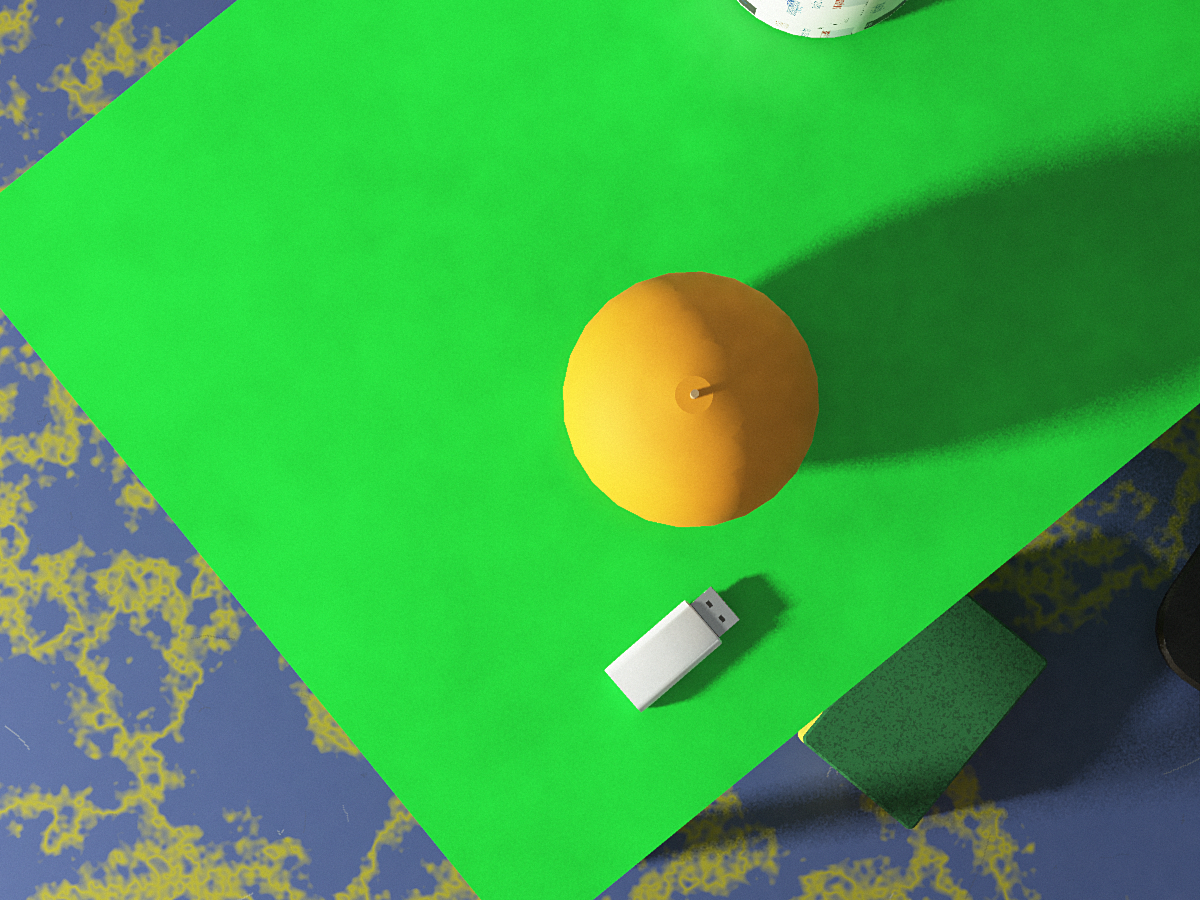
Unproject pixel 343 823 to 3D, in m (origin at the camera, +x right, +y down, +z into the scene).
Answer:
(-0.106, 0.155, 1.345)

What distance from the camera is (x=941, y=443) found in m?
1.05

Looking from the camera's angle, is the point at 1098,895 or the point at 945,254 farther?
the point at 1098,895

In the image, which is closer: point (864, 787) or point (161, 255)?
point (161, 255)

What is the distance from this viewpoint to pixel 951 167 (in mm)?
1050

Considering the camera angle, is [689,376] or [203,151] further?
[203,151]

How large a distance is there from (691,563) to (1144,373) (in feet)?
0.52

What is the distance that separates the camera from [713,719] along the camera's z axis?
104.6cm

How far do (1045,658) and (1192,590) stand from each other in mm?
74

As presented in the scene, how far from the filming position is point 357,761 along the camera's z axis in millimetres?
1346

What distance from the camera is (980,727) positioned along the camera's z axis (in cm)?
130.9

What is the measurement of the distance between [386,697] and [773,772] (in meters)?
0.34

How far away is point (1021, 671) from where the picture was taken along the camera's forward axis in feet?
4.30

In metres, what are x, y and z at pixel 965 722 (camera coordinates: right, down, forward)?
(0.147, 0.110, 1.309)

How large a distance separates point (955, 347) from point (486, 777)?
0.20 m

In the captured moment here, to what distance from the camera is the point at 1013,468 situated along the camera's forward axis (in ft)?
3.44

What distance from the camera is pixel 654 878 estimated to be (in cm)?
134.5
